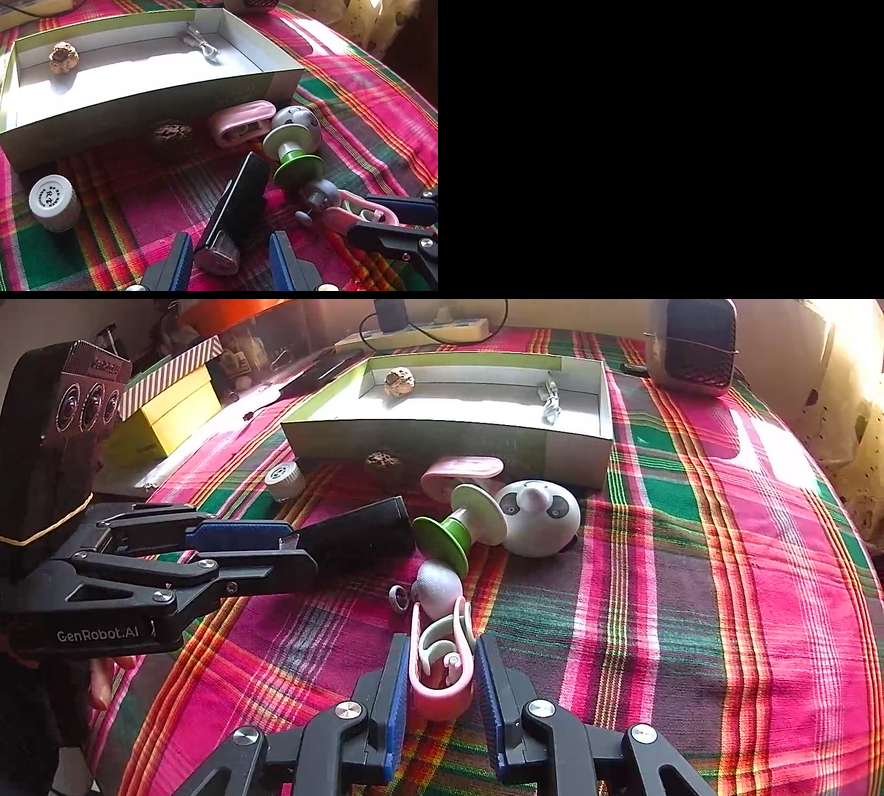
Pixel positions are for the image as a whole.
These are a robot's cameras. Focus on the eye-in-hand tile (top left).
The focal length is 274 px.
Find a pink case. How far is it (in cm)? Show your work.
Pixel: (240, 122)
Opposite edges: (210, 134), (275, 112)
Span in the image = sqrt((275 - 210)^2 + (134 - 112)^2) = 69 px
Physical span: about 4.9 cm
Distance = focal length * physical span / span in the image = 274 * 4.9 / 69 = 19.5 cm
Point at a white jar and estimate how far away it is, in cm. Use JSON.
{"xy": [52, 199], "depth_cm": 11.9}
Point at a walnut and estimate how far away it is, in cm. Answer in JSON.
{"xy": [63, 57], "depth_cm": 19.3}
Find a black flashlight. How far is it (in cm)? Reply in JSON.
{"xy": [237, 210], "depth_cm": 13.3}
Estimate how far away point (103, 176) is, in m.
0.16
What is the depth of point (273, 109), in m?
0.19
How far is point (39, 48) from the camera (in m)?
0.20
